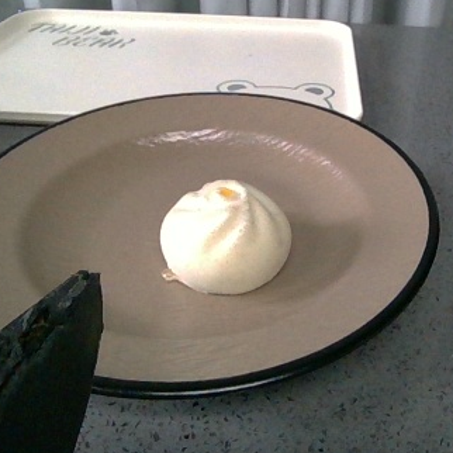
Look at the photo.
[request] Is the plate located at (34, 214) on the gripper's right or left side? Tell me briefly.
[reply] Relative to the gripper, the plate located at (34, 214) is on the left.
[request] How far ahead of the fingertips is the plate located at (34, 214), measured along the gripper's pointing direction, in centimeters? Tell me briefly.
[reply] The gripper's remaining advance to be level with the plate located at (34, 214) is 14.8 cm.
